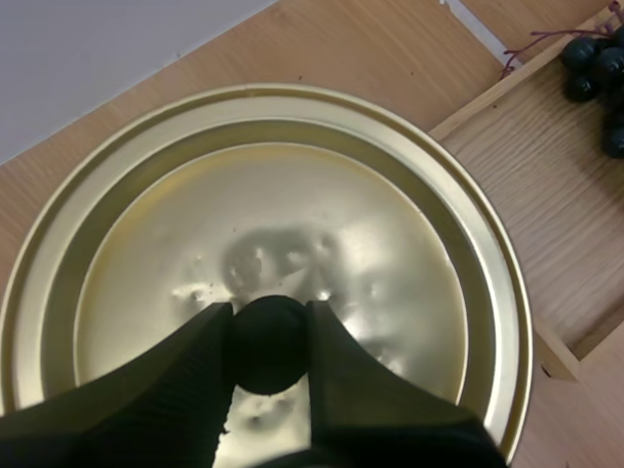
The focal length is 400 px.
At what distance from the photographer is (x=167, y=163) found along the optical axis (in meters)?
0.146

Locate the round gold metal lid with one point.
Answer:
(414, 295)

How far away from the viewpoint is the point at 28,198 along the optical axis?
9.77 inches

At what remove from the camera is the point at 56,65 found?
0.886ft

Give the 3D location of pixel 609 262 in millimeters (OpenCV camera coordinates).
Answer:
(185, 18, 243)

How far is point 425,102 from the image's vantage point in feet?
0.898

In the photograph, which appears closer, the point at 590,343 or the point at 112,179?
the point at 112,179

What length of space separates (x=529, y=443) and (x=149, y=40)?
35.3 cm

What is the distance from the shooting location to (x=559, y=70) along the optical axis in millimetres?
271

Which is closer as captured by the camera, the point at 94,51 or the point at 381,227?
the point at 381,227

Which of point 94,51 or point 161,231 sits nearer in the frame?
point 161,231

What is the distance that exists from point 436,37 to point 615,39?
0.109 metres

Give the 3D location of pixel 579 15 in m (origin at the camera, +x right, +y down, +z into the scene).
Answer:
(0.202, -0.165, 0.294)

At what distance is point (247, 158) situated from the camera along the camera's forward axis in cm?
15.0

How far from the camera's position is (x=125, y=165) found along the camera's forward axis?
0.464 feet

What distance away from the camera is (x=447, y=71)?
28.0 cm

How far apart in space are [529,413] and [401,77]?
0.229 m
